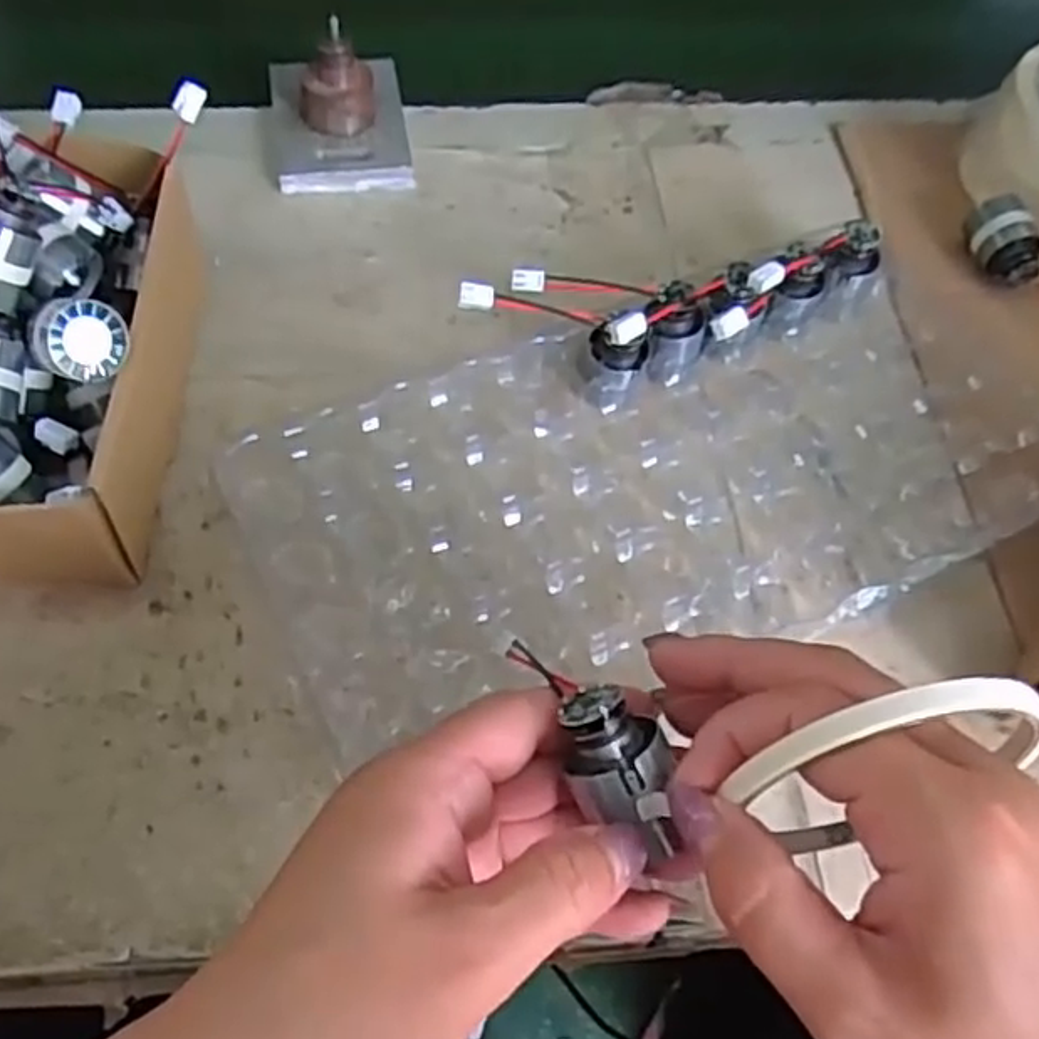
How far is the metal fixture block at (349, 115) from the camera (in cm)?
52.3
